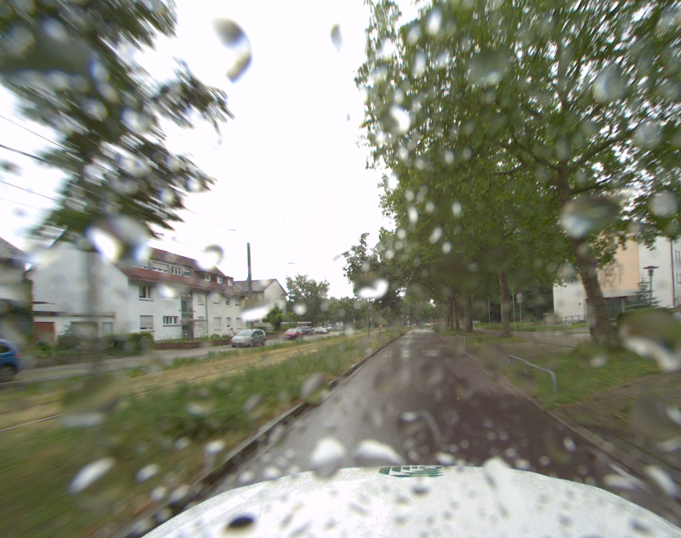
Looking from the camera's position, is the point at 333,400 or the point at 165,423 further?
the point at 333,400

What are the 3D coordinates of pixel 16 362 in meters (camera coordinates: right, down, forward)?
(-12.38, 3.75, 17.03)

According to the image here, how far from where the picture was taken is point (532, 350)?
1520 centimetres

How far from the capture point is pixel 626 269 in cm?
4864

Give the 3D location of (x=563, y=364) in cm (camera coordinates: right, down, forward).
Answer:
(607, 254, 945)

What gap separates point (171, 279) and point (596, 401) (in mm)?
42861

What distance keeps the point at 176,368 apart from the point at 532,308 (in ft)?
225

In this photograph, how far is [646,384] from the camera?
6.82 meters

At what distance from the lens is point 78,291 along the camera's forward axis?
37.5 metres

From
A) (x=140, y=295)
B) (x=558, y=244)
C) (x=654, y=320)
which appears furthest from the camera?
(x=140, y=295)

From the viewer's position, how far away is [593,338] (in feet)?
36.6

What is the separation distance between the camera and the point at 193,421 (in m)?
4.86

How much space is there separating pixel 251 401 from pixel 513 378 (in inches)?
245

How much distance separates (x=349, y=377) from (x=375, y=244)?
2198 cm

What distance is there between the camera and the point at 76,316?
109ft

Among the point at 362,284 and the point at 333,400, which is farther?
the point at 362,284

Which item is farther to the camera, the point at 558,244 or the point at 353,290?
the point at 353,290

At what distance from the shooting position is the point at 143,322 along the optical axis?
125ft

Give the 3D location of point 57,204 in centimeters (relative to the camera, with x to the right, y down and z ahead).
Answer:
(-287, -61, 468)

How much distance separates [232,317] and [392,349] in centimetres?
3705

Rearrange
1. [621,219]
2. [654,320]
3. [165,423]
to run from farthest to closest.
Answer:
[654,320] > [621,219] > [165,423]

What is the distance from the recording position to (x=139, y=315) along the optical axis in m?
37.6

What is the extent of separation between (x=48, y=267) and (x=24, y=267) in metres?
11.1
